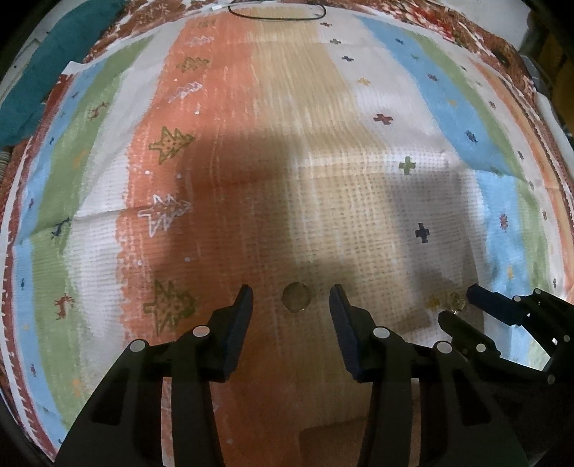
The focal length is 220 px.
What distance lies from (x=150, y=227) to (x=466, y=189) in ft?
0.899

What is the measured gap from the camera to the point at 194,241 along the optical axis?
141mm

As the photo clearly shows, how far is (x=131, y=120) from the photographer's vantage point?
0.164m

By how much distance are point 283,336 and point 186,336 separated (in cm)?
7.3

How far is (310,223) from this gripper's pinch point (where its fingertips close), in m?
0.050

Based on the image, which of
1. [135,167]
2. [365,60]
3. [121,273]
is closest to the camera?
[121,273]

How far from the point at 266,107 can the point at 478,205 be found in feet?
0.732

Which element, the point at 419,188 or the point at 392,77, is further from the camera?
the point at 392,77

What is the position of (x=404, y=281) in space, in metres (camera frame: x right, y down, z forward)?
(0.084, 0.033, 0.145)

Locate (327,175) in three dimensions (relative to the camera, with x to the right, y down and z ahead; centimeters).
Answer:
(2.8, -4.6, 15.8)

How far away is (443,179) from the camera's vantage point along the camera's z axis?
160 mm

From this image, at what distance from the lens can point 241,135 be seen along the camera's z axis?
0.164 m

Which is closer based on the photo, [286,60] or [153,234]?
[153,234]

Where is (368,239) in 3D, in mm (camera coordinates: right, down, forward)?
(56, 2, 150)

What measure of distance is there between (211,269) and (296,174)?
0.090m

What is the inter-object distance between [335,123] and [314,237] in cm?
10.5

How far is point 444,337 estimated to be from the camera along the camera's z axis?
0.446 feet

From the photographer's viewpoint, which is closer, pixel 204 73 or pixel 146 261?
pixel 146 261

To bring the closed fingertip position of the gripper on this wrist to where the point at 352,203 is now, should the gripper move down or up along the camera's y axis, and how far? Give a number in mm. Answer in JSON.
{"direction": "up", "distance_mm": 59}

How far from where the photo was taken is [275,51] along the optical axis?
20.0 centimetres

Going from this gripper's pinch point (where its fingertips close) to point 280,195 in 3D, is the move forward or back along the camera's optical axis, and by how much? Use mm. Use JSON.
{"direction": "forward", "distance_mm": 23}

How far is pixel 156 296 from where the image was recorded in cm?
12.7

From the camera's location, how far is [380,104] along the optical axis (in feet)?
0.602

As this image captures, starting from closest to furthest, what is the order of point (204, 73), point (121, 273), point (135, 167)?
point (121, 273), point (135, 167), point (204, 73)

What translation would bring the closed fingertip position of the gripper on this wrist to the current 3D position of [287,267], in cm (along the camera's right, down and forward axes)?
(-0.2, -1.5, 1.2)

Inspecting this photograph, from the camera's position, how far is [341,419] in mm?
117

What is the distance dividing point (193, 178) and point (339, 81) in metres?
0.180
